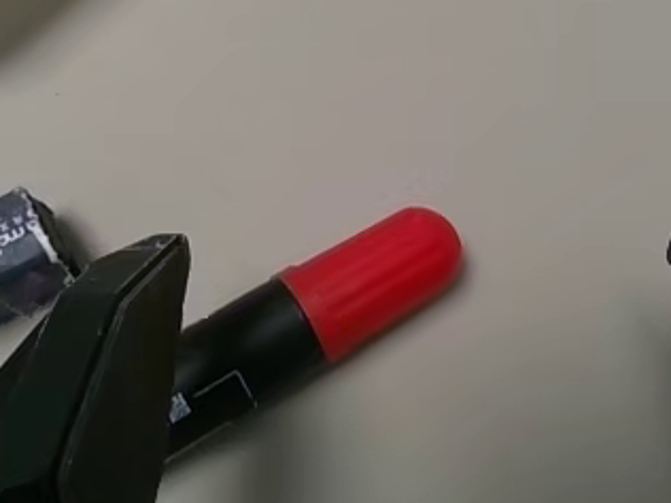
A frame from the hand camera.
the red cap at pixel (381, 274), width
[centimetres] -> 1.7 cm
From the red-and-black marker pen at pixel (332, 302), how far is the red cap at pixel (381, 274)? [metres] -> 0.010 m
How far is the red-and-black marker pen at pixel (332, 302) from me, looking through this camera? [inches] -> 5.7 in
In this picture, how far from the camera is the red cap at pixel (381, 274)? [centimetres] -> 15.0 cm
